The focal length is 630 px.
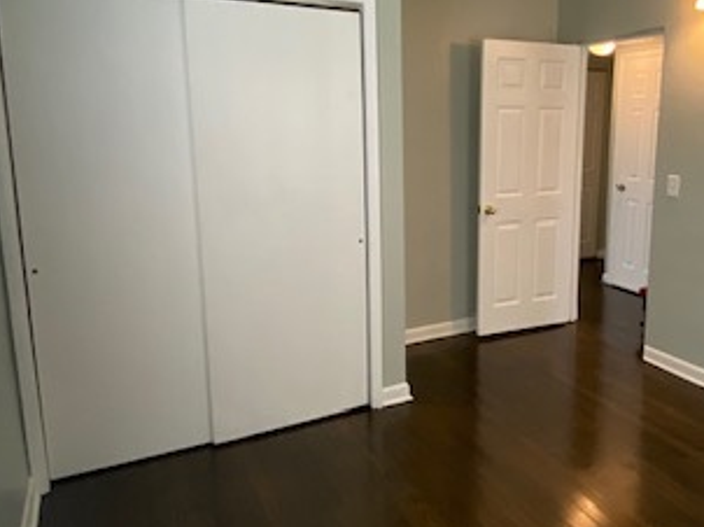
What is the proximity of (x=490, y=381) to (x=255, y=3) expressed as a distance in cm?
225

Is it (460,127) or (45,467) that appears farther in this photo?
(460,127)

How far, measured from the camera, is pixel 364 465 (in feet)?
9.07

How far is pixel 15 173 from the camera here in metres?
2.60

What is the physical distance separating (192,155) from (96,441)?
1.25 meters

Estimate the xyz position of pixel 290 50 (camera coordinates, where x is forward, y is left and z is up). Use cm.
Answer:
(278, 25, 94)

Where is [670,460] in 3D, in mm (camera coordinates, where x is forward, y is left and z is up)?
(2541, -1367, -842)

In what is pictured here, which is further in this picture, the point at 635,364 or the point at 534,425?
the point at 635,364

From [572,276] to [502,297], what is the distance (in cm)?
58

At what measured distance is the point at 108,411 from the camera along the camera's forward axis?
290cm

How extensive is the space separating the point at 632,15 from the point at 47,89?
2.92m

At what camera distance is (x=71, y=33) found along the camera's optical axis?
2.56 metres

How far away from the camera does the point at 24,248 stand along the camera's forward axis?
2.66m

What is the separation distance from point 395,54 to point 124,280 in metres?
1.52

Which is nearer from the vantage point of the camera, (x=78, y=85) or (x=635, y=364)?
(x=78, y=85)

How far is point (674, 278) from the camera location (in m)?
3.27

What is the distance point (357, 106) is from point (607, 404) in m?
1.94

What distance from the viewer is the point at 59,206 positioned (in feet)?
8.76

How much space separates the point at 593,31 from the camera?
363 cm

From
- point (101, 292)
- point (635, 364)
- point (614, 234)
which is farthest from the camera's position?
point (614, 234)

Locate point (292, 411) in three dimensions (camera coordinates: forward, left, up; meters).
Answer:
(3.16, 0.25, -0.69)

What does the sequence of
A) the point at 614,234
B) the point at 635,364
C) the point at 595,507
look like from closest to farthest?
the point at 595,507 < the point at 635,364 < the point at 614,234

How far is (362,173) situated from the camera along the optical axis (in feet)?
9.89
